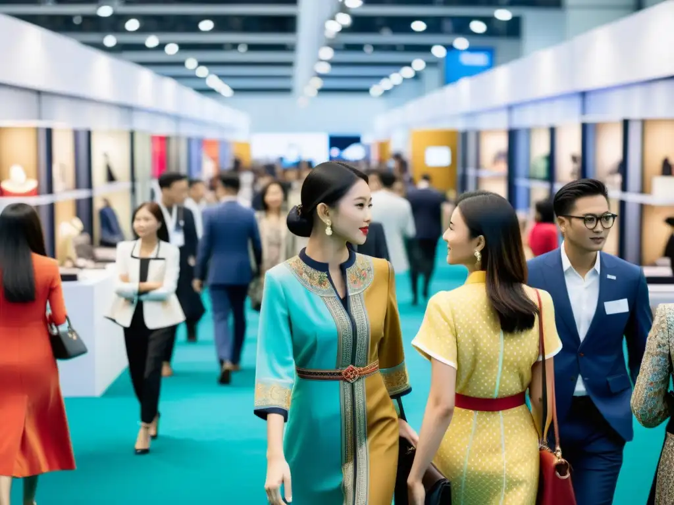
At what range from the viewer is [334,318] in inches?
112

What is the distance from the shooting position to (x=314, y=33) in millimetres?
18500

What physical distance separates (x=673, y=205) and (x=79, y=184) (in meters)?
5.64

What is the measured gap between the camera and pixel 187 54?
2952 centimetres

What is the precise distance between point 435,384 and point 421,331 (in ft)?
0.56

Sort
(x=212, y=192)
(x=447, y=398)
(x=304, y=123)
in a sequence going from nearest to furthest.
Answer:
(x=447, y=398)
(x=212, y=192)
(x=304, y=123)

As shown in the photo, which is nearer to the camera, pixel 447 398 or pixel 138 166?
pixel 447 398

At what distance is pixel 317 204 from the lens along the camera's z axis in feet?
9.51

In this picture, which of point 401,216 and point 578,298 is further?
point 401,216

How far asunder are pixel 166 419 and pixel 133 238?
3.76 metres

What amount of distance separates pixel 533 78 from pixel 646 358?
37.6 feet

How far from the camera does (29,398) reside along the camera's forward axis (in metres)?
4.64

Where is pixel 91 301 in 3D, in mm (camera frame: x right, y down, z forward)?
(-1827, 365, 7625)

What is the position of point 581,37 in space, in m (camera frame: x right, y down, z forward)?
(2.75, -2.41, 11.49)

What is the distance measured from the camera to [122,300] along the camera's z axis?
6.21 meters

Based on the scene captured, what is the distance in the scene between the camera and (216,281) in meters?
7.93

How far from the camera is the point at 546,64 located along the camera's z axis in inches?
513

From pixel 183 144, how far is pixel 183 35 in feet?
23.6

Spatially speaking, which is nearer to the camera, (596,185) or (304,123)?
(596,185)

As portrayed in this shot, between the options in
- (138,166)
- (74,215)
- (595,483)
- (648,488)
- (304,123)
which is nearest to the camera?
(595,483)

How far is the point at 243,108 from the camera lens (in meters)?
48.1

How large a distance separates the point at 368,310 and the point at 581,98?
980cm

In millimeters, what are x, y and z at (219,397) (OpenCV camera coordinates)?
(-887, 1096, 7727)
